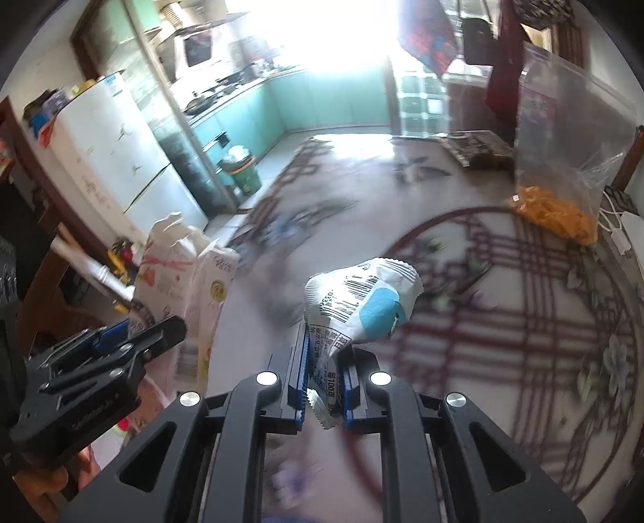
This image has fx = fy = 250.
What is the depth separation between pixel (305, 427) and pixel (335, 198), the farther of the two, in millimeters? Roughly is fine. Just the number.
186
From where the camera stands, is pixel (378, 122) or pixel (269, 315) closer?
pixel (269, 315)
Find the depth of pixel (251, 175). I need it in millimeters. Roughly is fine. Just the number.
1814
